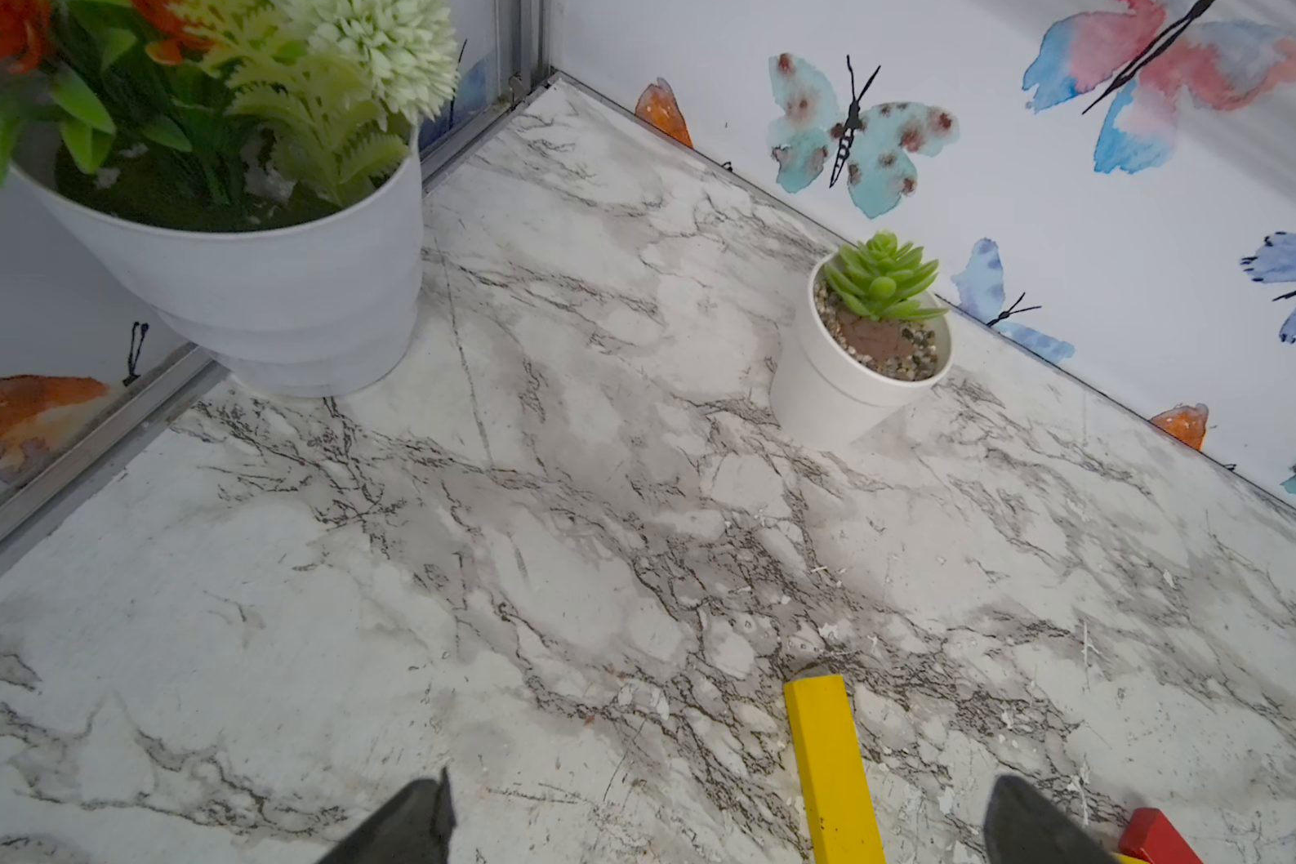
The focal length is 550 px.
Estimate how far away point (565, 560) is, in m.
0.29
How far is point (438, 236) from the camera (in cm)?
35.0
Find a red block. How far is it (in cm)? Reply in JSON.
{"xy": [1153, 840], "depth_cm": 30.2}
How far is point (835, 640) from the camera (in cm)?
31.4
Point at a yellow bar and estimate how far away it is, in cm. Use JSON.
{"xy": [848, 848], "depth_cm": 25.7}
